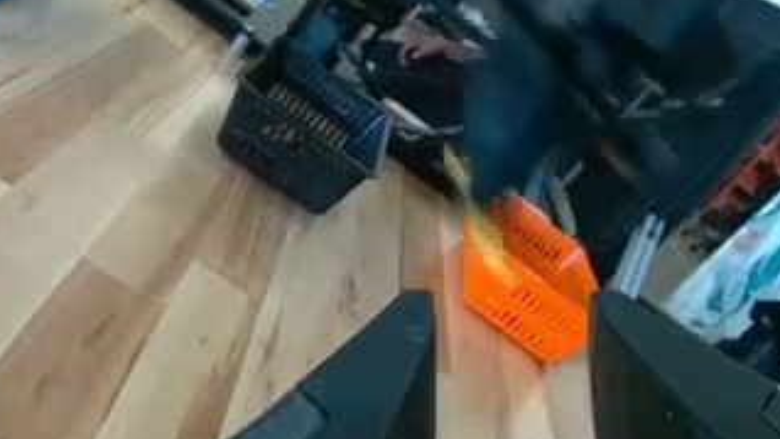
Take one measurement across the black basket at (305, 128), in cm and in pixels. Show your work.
Actual span ~ 10.6 cm
Edge pixels: (238, 88), (374, 176)
Span in pixels = sqrt((374 - 238)**2 + (176 - 88)**2) = 162 px
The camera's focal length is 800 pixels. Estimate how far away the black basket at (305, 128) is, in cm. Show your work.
Distance = focal length * actual span / span in pixels = 800 * 10.6 / 162 = 52.3 cm
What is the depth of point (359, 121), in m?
0.670
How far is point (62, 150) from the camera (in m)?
0.418
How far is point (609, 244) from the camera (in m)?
0.803
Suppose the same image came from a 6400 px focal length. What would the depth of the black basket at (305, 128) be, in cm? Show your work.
Distance = focal length * actual span / span in pixels = 6400 * 10.6 / 162 = 418.8 cm
